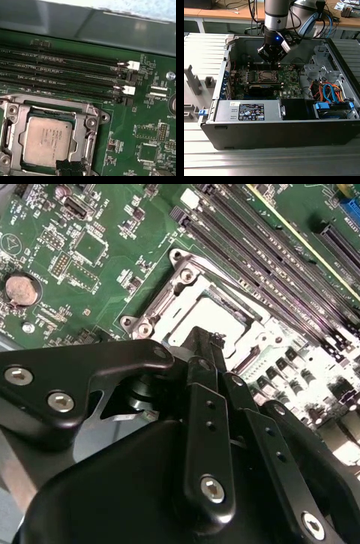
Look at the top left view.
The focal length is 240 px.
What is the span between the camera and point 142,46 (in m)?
0.185

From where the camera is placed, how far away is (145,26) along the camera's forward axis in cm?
11.8

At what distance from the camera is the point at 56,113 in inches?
8.20

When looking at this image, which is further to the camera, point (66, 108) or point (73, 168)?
point (66, 108)

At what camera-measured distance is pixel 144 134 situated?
0.735ft

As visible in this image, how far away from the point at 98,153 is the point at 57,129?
0.149 ft

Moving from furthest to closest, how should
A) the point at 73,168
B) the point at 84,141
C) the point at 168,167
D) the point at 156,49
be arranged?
the point at 168,167 > the point at 84,141 > the point at 156,49 > the point at 73,168

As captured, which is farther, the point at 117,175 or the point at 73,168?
the point at 117,175

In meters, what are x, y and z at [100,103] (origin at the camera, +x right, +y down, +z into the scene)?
(0.011, 0.014, 0.216)

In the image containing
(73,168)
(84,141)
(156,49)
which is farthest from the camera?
(84,141)

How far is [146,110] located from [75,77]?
7.2 cm

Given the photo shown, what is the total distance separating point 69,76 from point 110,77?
3.6cm

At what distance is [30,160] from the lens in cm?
20.4

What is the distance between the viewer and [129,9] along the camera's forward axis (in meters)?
0.062

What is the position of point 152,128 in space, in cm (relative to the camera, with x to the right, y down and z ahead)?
(5.8, 3.6, 22.5)

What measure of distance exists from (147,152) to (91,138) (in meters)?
0.054

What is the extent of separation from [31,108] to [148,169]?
0.121m

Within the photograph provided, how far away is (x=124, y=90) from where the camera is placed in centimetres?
20.1

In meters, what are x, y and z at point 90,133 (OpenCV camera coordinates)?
(0.002, 0.040, 0.211)

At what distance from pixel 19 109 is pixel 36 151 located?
0.040 meters

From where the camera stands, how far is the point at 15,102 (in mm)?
202

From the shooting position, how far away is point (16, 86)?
0.668 feet
